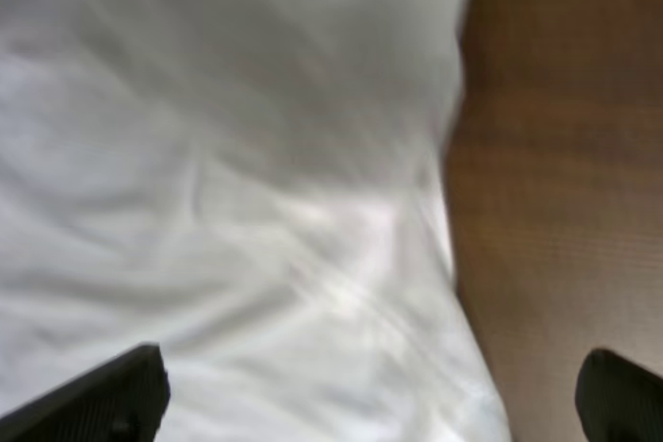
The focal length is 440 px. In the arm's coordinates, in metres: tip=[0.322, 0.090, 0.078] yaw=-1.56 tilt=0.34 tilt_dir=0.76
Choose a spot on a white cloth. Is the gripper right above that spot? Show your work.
White cloth: pixel (200, 108)
Where the gripper would land: (423, 256)
Gap right in the image: about -0.099 m
Gap up in the image: about 0.059 m
Image right, in the arm's axes = (cos(yaw), sin(yaw)) = (cos(-1.56), sin(-1.56)) = (0.011, -1.000)
Image up, in the arm's axes = (-sin(yaw), cos(yaw)) = (1.000, 0.011)
Move = gap right * image right + gap up * image up = -0.099 * (0.011, -1.000) + 0.059 * (1.000, 0.011) = (0.058, 0.100) m
Target = tip + move = (0.322, 0.090) + (0.058, 0.100) = (0.380, 0.190) m
Length of the move = sqrt(0.058^2 + 0.100^2) = 0.116 m
Lined up (within 0.02 m)? 0.116 >= 0.02, so no
